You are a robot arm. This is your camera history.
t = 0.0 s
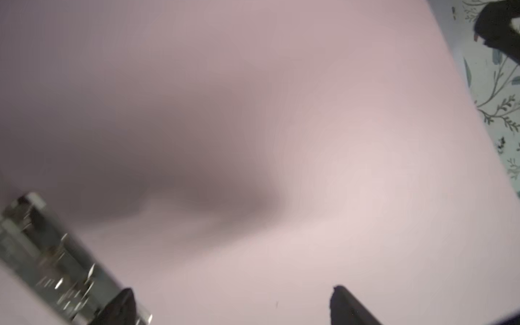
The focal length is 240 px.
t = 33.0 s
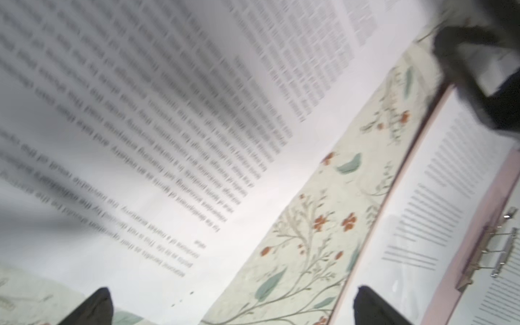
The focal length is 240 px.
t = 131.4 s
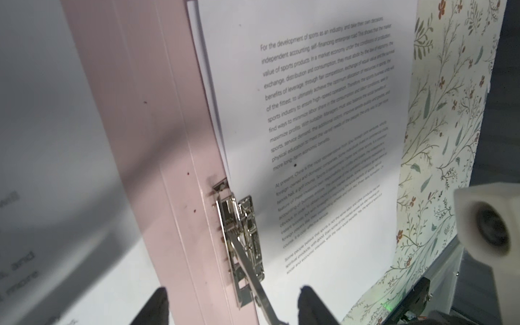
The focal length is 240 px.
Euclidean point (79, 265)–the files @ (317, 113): 0.166 m
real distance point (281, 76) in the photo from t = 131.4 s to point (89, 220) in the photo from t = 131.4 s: 0.126 m
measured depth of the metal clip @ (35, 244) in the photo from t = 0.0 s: 0.126 m
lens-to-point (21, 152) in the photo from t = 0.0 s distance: 0.120 m
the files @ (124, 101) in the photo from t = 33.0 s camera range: 0.101 m
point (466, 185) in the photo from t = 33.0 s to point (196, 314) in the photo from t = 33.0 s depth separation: 0.172 m
